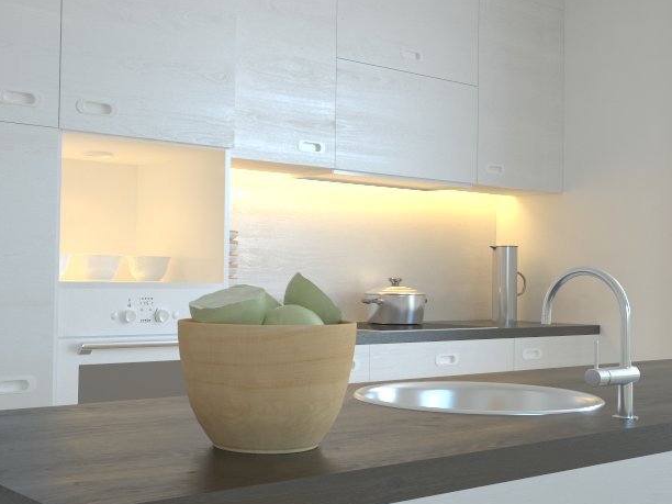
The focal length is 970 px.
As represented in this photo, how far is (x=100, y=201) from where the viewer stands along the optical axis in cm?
340

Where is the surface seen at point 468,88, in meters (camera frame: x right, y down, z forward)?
(0.56, -0.69, 4.12)

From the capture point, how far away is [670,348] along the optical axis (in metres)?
4.12

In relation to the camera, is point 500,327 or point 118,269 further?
point 500,327

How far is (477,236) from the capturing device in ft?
15.6

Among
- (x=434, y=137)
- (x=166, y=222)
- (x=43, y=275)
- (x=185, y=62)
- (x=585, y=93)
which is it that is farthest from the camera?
(x=585, y=93)

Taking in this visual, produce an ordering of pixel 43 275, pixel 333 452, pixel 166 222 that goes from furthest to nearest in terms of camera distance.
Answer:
pixel 166 222, pixel 43 275, pixel 333 452

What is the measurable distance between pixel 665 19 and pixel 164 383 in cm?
268

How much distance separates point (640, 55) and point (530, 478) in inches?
137

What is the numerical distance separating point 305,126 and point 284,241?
1.96 feet

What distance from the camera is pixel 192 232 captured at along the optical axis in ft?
10.5

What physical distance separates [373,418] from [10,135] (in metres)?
1.65

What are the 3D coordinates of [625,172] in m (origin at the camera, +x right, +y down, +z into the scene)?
(1.26, -0.35, 4.31)

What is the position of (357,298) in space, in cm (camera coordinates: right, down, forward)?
(9, 20, 422)

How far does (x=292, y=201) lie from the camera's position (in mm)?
3987

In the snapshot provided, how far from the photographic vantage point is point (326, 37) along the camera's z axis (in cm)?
360

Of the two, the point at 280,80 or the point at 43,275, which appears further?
the point at 280,80

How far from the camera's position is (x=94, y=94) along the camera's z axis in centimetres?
276

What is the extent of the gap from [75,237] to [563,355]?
212 cm

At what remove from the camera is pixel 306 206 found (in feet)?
13.2

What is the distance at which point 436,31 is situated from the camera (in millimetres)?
3996

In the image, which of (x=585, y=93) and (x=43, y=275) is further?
(x=585, y=93)

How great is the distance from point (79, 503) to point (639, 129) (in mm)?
3848
